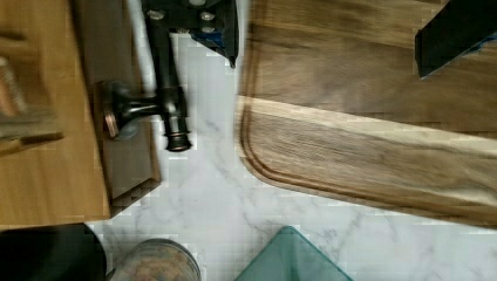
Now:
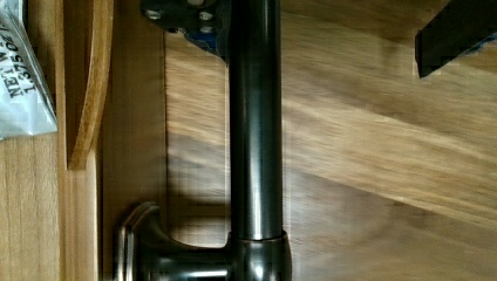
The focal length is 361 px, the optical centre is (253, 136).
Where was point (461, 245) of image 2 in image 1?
[470, 76]
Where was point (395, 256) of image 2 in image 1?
[430, 87]
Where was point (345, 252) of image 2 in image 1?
[399, 88]
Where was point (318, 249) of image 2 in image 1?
[383, 89]
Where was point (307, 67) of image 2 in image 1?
out of view
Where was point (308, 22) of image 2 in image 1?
out of view
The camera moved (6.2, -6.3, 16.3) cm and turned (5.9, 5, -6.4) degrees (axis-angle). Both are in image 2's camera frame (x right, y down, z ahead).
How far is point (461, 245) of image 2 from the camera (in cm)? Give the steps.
Same point in image 1: (470, 76)
Lens distortion: small
Without the rotation = (470, 76) rotated by (-5.9, -5, 6.4) degrees = (431, 137)
Disparity in y = 137 − 245 = -108 px
Pixels from centre = 137 − 136 = 1 px
Depth = (focal length × move down − pixels from centre × move ahead) ÷ disparity = (361 × (-6.3) − 1 × 16.3) ÷ (-108) = (-2274.3 − 16.3) ÷ (-108) = -2290.6 ÷ (-108) = 21.2 cm
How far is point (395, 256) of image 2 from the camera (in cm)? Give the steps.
Same point in image 1: (430, 87)
Lens distortion: small
Without the rotation = (430, 87) rotated by (-5.9, -5, 6.4) degrees = (394, 143)
Disparity in y = 143 − 256 = -113 px
Pixels from centre = 143 − 136 = 7 px
Depth = (focal length × move down − pixels from centre × move ahead) ÷ disparity = (361 × (-6.3) − 7 × 16.3) ÷ (-113) = (-2274.3 − 114.1) ÷ (-113) = -2388.4 ÷ (-113) = 21.1 cm
